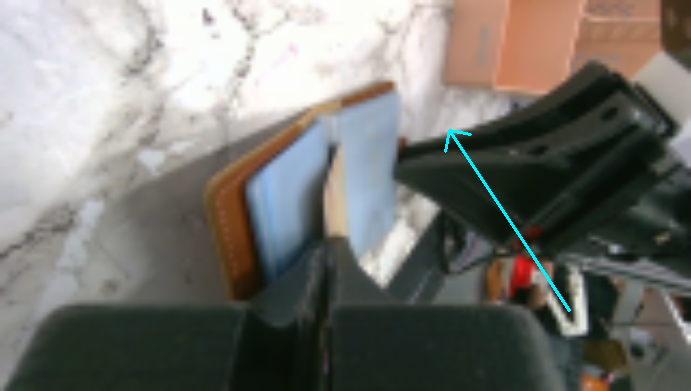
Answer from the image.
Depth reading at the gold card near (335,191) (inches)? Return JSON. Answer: {"estimate_in": 6.2}
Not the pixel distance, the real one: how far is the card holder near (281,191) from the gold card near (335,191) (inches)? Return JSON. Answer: {"estimate_in": 1.8}
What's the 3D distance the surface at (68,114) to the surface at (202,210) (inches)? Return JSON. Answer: {"estimate_in": 1.9}
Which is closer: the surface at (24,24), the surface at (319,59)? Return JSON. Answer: {"estimate": "surface at (24,24)"}
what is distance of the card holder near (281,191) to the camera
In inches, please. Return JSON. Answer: {"estimate_in": 4.5}
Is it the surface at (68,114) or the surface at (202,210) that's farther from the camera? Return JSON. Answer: {"estimate": "surface at (202,210)"}
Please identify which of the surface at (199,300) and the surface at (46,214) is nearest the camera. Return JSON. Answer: {"estimate": "surface at (46,214)"}
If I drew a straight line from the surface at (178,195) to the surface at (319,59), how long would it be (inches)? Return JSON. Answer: {"estimate_in": 3.4}
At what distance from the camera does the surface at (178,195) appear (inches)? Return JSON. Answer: {"estimate_in": 4.4}
